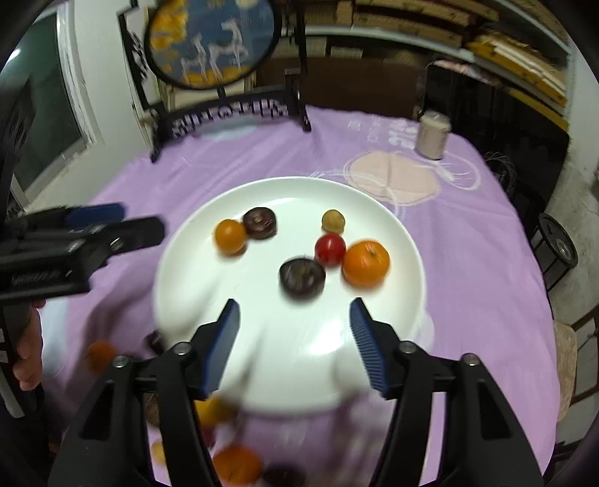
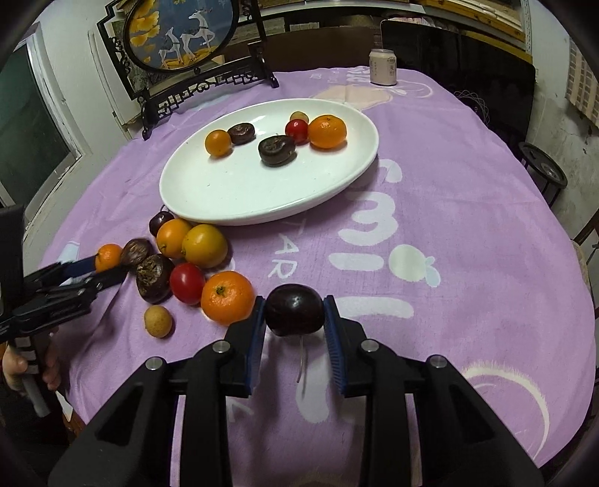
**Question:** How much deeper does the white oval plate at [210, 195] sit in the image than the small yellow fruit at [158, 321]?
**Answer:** 3.7 inches

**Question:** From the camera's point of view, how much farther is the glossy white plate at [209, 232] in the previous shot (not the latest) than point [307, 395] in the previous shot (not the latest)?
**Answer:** 4.8 inches

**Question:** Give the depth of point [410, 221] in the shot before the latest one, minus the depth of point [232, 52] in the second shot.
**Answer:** -25.3 inches

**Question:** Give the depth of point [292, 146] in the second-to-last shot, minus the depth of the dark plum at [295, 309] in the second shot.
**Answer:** 12.8 inches

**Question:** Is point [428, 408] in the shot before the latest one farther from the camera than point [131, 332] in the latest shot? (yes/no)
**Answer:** no

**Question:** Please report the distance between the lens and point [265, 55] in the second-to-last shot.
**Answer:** 15.1 inches

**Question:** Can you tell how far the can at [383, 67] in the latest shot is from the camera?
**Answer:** 14.9 inches

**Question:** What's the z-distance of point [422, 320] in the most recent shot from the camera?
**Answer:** 5.2 inches

